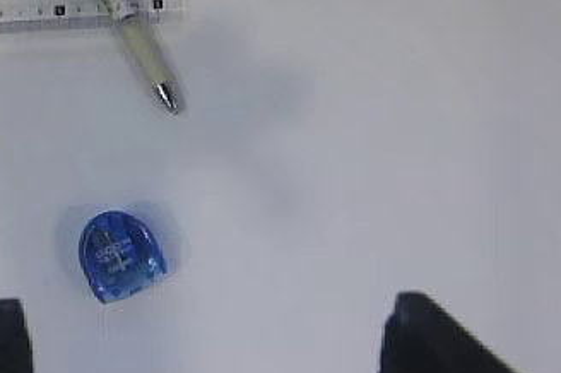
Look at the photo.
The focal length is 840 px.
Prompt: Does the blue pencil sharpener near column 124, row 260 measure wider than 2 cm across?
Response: Yes

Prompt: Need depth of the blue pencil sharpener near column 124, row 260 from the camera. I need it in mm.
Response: Looks like 393 mm.

